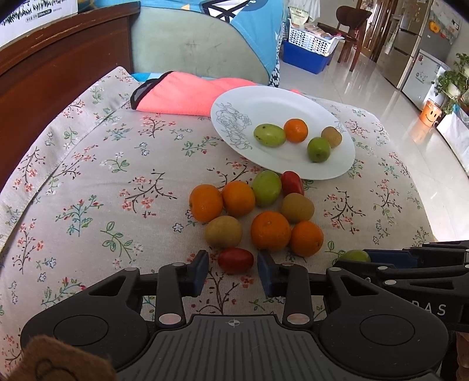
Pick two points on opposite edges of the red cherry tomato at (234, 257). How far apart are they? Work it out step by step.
Physical size ≈ 1.9 cm
Opposite edges: (233, 248), (237, 273)
Apparent size = sqrt((237 - 233)^2 + (273 - 248)^2) = 25 px
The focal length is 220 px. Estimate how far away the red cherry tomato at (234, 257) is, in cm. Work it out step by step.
Depth = focal length * physical size / apparent size = 220 * 1.9 / 25 = 16.7 cm
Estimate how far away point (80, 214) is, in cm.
17.5
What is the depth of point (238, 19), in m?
0.303
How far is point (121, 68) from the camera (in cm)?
32.7
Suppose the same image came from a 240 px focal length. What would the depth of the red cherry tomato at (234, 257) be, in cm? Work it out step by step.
Depth = focal length * physical size / apparent size = 240 * 1.9 / 25 = 18.2 cm
